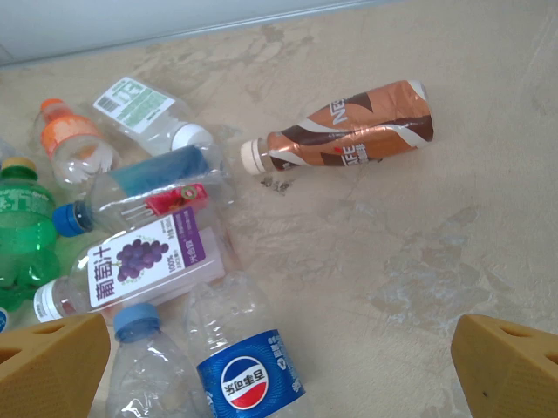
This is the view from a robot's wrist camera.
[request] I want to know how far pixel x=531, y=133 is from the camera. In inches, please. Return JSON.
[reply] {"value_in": 11.9}
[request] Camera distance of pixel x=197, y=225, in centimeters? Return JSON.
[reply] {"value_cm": 27.2}
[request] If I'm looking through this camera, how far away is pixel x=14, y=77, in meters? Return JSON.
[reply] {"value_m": 0.528}
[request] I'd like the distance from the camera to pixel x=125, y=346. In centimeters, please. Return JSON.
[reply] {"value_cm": 24.0}
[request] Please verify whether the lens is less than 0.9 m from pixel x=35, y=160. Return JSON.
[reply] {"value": true}
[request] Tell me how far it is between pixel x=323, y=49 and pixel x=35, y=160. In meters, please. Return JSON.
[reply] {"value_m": 0.377}
